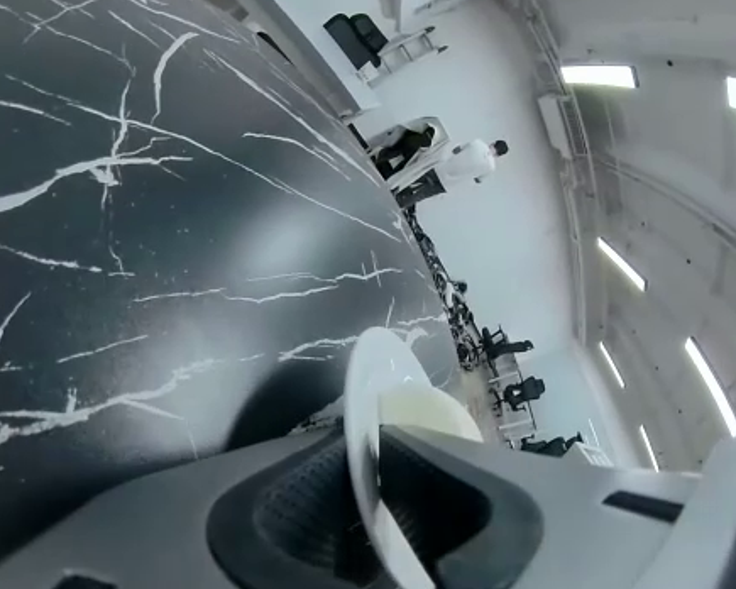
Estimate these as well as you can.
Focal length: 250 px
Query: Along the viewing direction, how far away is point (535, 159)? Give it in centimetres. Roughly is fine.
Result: 343 cm
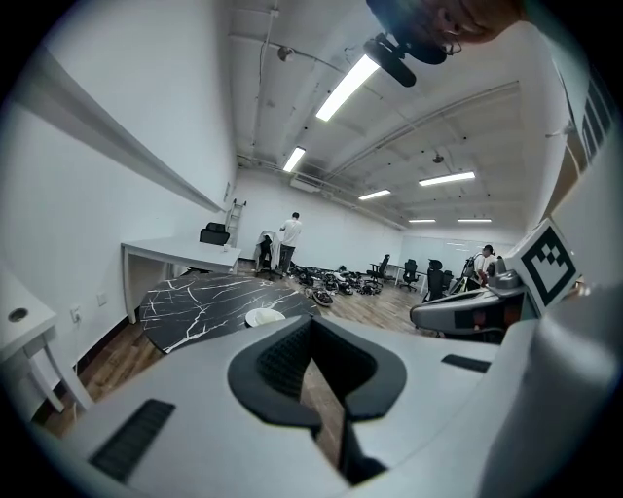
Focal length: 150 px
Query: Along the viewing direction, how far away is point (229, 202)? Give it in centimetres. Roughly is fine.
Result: 391 cm
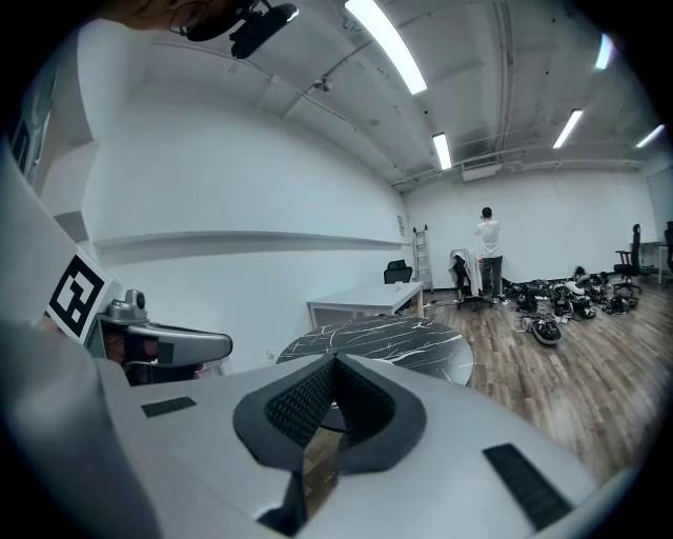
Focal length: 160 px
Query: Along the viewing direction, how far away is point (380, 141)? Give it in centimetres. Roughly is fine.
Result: 240 cm
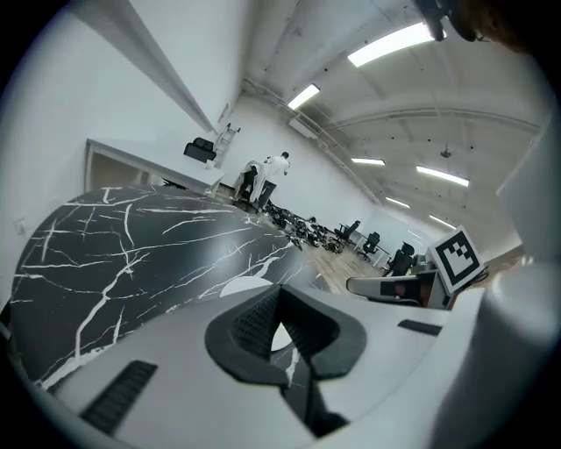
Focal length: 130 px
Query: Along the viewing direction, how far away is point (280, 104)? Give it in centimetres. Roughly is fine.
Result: 298 cm
